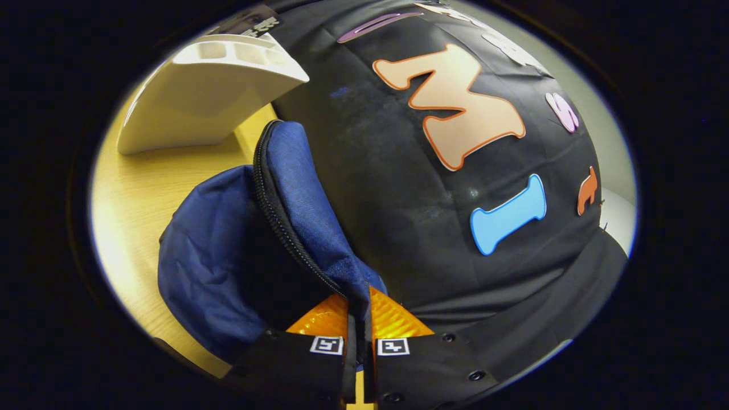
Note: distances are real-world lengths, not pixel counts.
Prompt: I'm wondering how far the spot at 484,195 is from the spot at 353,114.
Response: 41 cm.

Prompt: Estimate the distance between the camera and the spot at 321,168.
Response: 46 cm.

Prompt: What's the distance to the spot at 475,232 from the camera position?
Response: 42 cm.

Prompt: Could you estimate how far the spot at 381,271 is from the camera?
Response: 50 cm.

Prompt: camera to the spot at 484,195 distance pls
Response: 40 cm.

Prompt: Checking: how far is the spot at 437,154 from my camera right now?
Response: 39 cm.

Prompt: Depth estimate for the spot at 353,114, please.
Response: 41 cm.

